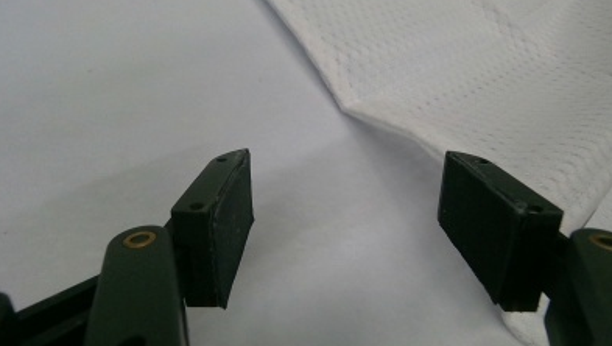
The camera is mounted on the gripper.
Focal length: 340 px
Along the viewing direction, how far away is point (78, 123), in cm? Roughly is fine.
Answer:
Roughly 13 cm.
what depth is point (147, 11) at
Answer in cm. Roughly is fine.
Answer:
It's roughly 16 cm from the lens.
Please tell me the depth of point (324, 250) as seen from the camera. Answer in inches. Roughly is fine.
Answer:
Roughly 5 in from the viewpoint.
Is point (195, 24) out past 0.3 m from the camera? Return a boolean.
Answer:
False
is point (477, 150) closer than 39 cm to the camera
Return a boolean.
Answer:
True
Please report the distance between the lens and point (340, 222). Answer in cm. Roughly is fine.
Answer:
That's 14 cm.
